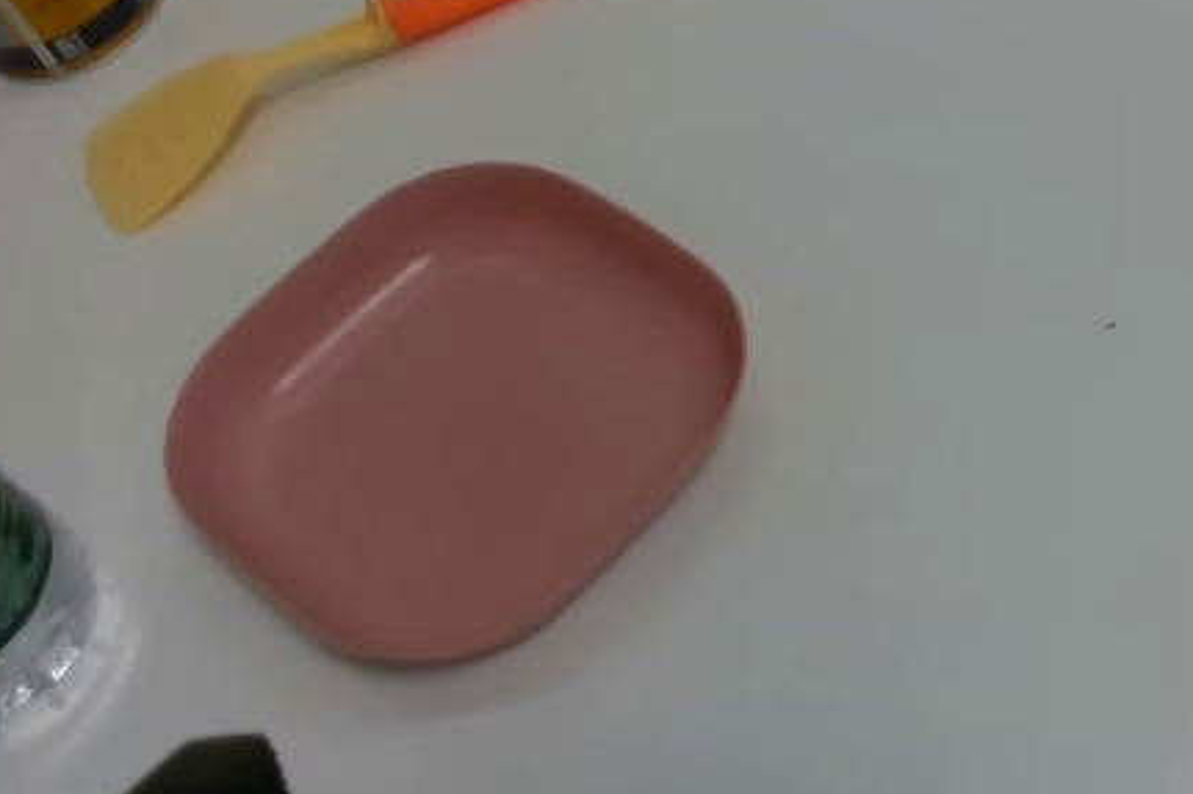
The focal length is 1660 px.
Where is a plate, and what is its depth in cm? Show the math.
Location: (455, 405)
Opposite edges: (269, 597), (644, 221)
Span in pixels = √((644 - 269)² + (597 - 221)²) = 531 px
True span ≈ 14.7 cm
Distance from the camera = focal length · true span / span in pixels = 1660 · 14.7 / 531 = 46.0 cm
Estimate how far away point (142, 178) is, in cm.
54.0
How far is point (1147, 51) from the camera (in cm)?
52.5
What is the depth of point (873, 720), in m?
0.395
